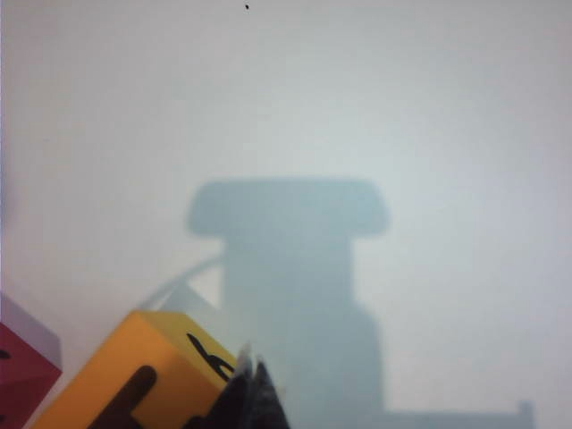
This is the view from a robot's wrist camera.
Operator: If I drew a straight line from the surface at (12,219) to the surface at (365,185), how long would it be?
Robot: 15.8 centimeters.
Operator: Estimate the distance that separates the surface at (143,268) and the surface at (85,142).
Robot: 6.8 centimeters.
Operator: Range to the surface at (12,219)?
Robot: 18.3 centimeters.
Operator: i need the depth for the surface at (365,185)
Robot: 17.8 centimeters.
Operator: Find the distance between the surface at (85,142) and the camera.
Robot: 19.1 centimeters.
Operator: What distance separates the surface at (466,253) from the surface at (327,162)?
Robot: 7.0 centimeters.
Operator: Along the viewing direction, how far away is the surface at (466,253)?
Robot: 16.8 centimeters.
